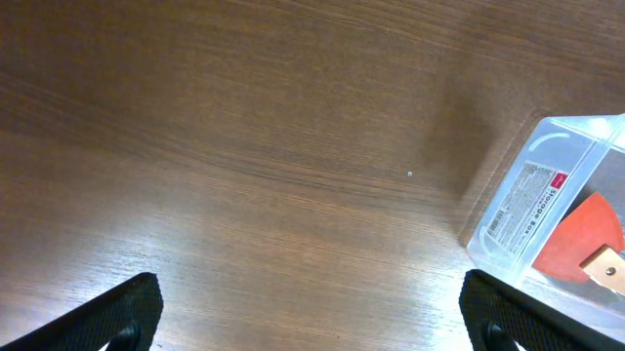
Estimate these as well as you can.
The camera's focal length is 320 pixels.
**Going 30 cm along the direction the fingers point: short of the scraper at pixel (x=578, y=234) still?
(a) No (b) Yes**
(a) No

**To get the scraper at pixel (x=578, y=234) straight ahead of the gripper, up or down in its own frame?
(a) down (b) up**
(a) down

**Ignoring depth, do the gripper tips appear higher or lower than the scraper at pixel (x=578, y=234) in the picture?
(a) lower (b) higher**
(a) lower

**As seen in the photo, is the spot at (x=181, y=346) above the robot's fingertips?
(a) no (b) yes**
(a) no

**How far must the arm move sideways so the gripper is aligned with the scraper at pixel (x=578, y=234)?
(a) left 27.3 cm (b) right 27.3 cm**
(b) right 27.3 cm

